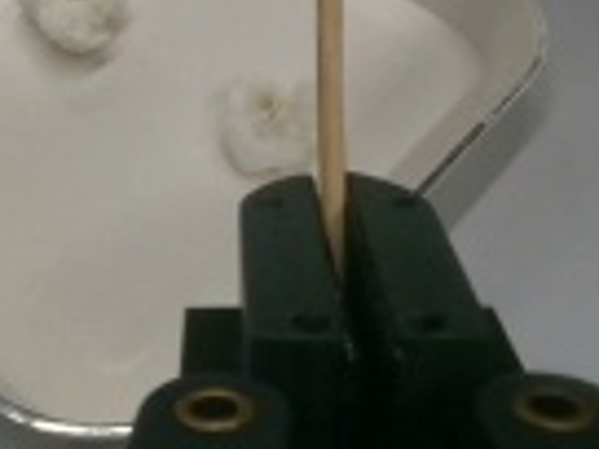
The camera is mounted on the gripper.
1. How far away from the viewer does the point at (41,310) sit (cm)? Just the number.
16.8
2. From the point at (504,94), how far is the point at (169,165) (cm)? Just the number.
7.0
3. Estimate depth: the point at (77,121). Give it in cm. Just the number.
19.5
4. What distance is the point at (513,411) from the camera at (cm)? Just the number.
6.9
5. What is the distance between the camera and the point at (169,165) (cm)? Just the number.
19.2
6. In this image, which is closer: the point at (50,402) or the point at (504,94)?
point at (50,402)
